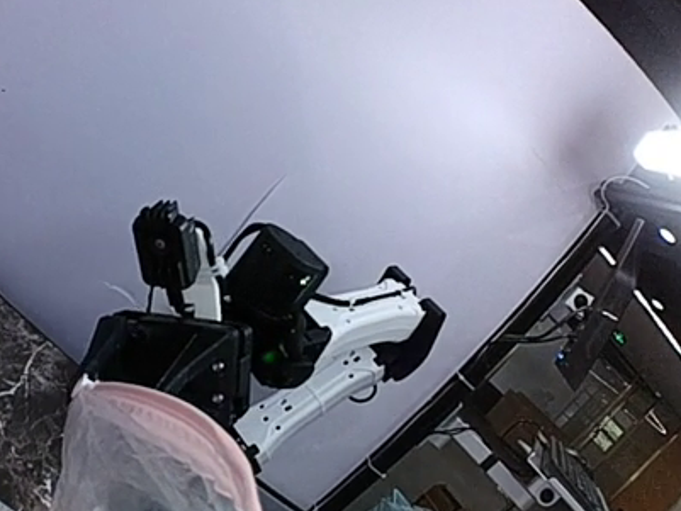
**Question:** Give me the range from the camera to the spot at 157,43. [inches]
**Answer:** Roughly 30.7 inches.

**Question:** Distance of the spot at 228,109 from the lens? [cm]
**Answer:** Roughly 80.6 centimeters.

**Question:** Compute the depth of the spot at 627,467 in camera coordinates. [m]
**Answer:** Roughly 5.097 meters.

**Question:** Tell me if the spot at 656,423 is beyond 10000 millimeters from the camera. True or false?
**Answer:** False.

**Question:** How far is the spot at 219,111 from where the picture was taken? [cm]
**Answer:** Roughly 80.5 centimeters.

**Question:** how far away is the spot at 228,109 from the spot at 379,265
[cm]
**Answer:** Roughly 31.5 centimeters.

